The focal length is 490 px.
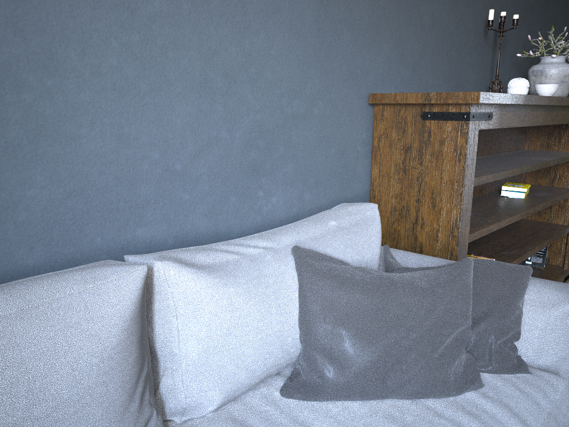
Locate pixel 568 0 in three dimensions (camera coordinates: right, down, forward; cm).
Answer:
(210, -163, 364)

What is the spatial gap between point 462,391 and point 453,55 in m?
1.83

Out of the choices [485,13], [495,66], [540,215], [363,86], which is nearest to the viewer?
[363,86]

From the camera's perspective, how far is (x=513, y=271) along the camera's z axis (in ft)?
4.68

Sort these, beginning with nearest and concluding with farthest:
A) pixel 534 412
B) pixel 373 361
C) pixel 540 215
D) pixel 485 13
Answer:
pixel 373 361 → pixel 534 412 → pixel 485 13 → pixel 540 215

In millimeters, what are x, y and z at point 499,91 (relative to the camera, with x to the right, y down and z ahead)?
(1130, -681, 2585)

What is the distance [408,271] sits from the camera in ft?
4.78

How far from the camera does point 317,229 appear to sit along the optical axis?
1475 millimetres

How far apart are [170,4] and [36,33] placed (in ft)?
1.19

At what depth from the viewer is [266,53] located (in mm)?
1568

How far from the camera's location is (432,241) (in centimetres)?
193

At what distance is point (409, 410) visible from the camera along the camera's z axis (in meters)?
1.16

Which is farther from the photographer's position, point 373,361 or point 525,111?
point 525,111

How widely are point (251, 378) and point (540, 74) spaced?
99.2 inches

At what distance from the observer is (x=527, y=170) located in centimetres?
239

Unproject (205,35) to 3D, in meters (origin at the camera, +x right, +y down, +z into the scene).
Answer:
(-0.22, -0.52, 1.39)

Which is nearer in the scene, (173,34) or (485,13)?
(173,34)

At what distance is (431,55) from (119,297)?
1.94 meters

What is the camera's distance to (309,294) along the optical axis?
47.5 inches

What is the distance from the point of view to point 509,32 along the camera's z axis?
9.69ft

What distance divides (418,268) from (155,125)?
2.79ft

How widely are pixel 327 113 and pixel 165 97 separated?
2.29 feet

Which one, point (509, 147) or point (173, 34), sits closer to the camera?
point (173, 34)
